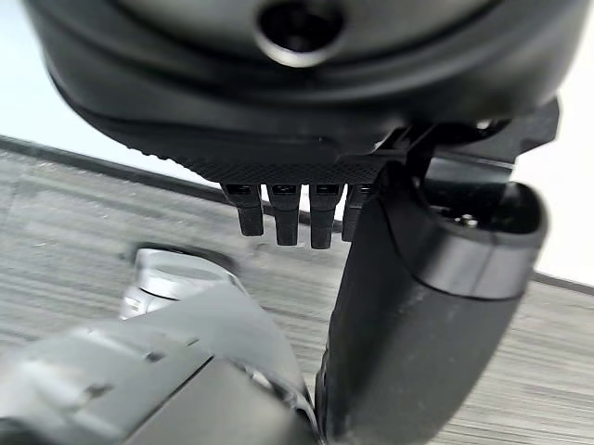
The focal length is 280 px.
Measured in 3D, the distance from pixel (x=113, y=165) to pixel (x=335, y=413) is 61.4 centimeters.
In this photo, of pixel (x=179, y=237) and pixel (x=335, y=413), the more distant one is pixel (x=179, y=237).
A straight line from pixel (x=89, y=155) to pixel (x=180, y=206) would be 17.9 centimeters long.
